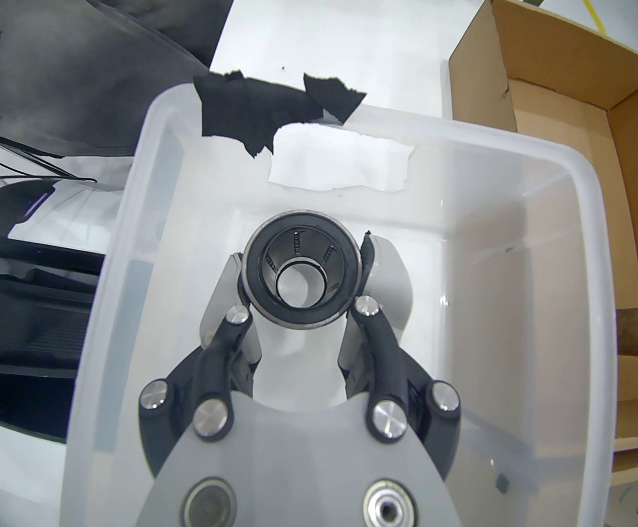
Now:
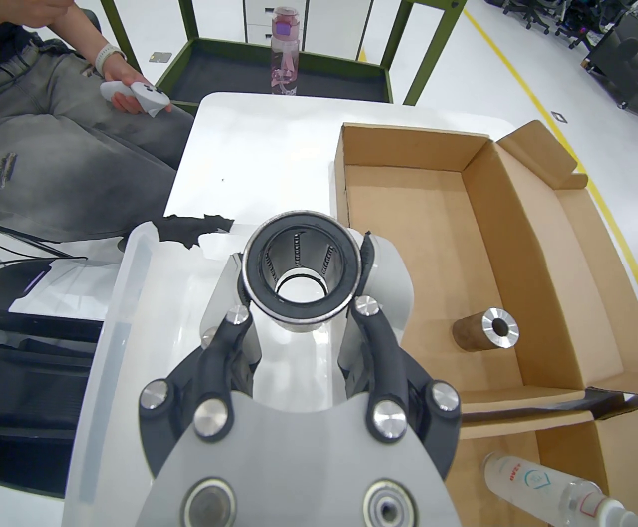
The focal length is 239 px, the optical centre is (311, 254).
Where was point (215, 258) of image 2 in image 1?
[283, 183]
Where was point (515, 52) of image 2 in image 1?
out of view
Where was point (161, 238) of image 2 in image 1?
[206, 130]
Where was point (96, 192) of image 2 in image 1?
[102, 86]
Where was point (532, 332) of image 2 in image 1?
out of view
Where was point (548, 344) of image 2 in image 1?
out of view
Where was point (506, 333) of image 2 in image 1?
out of view
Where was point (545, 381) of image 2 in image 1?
out of view
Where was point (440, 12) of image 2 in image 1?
out of view
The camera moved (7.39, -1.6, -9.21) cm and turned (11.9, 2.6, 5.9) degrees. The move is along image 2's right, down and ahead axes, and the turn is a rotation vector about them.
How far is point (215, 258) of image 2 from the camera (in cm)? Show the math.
Match in image 1: (283, 183)
Lens distortion: small
With the camera's turn undone = (283, 183) rotated by (-11.9, -2.6, -5.9) degrees = (269, 238)
Shift in x = 269 - 215 = 54 px
Pixels from centre = 269 - 311 = -42 px
Depth = (focal length · move right - pixels from centre · move ahead) / shift = (239 · 7.39 - (-42) · (-9.21)) / 54 = (1766.21 - 386.82) / 54 = 1379.39 / 54 = 25.5 cm
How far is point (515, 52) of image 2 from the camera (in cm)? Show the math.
Match in image 1: out of view, so can't triangulate
Estimated depth ≈ 200.6 cm
